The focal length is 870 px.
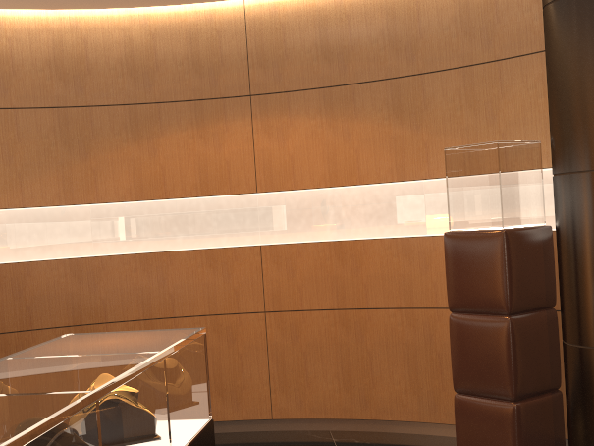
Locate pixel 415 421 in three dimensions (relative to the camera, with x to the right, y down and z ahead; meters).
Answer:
(0.86, 1.45, 6.34)

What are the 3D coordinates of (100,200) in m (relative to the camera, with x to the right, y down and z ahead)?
(-1.51, -0.17, 6.63)

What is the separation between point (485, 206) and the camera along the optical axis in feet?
16.6

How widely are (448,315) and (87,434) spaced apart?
4.30 metres

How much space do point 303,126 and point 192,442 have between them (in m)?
3.76

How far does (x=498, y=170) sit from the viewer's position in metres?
4.97

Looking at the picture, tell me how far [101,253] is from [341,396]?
212 centimetres

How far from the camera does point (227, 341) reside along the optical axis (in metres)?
6.72

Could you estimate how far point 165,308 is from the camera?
22.0ft

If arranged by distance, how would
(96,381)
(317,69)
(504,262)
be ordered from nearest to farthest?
(96,381) < (504,262) < (317,69)

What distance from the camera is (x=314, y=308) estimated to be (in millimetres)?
6600

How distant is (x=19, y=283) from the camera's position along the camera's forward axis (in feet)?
21.1

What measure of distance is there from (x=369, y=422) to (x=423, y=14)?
3011mm

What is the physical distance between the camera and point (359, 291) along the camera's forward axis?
255 inches

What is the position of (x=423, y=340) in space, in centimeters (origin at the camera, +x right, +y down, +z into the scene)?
(91, 84, 628)

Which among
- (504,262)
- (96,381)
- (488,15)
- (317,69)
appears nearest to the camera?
(96,381)

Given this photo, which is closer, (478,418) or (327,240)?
(478,418)

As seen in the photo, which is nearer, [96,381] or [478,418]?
[96,381]

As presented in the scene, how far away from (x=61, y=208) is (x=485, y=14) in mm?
3375

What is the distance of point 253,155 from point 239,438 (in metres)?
2.16

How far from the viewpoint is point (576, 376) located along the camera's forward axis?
4.27 m

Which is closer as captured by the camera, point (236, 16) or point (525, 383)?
point (525, 383)

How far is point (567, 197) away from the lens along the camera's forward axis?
426 cm
